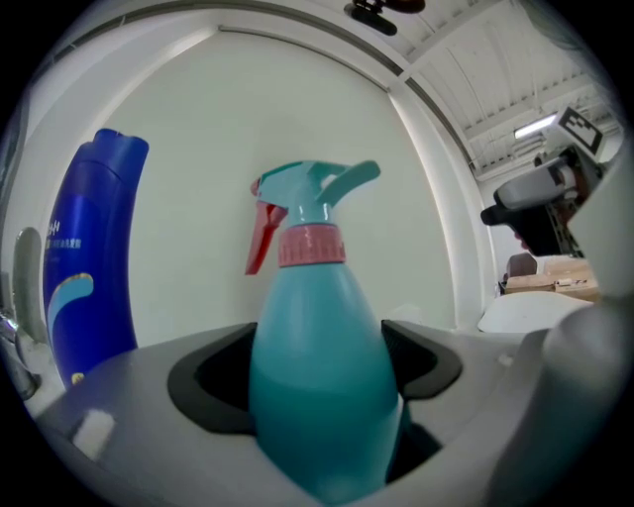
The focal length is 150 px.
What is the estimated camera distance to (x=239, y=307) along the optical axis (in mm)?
223

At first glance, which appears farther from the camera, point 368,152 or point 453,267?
point 453,267

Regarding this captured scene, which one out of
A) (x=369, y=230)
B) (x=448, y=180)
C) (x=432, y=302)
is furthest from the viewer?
(x=448, y=180)

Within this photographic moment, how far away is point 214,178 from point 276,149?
164 mm

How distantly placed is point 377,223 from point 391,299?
0.23 meters

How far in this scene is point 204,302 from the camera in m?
0.20

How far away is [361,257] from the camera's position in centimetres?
36.5

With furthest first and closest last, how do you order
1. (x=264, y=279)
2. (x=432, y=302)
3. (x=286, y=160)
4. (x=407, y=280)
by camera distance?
(x=432, y=302) > (x=407, y=280) > (x=286, y=160) > (x=264, y=279)

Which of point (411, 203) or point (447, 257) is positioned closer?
point (411, 203)

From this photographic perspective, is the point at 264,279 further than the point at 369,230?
No

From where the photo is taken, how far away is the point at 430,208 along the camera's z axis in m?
0.67

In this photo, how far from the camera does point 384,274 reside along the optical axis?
1.301ft

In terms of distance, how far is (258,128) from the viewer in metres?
0.30

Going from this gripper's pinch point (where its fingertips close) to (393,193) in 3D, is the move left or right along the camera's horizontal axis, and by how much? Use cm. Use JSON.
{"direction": "right", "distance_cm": 26.8}

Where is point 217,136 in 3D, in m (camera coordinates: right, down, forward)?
(-0.229, -0.260, 0.246)

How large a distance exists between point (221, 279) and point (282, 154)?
0.30 meters

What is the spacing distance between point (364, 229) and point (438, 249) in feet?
1.72

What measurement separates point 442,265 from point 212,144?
3.181 ft

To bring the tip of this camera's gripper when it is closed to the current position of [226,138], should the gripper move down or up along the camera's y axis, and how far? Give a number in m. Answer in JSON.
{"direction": "up", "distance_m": 0.310}

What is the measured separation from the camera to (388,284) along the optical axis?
1.306 ft

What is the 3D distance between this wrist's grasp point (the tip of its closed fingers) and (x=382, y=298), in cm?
32.1

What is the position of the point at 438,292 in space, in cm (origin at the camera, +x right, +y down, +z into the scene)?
(53.1, 18.4, 55.5)

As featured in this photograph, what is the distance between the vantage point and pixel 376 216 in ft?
1.40

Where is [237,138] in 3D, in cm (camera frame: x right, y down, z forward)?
(-18.9, -26.1, 26.8)

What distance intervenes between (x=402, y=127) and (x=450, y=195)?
609 mm

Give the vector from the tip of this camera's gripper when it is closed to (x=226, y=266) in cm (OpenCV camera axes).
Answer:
(-16.4, -2.8, 11.6)

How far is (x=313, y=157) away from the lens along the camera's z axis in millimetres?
356
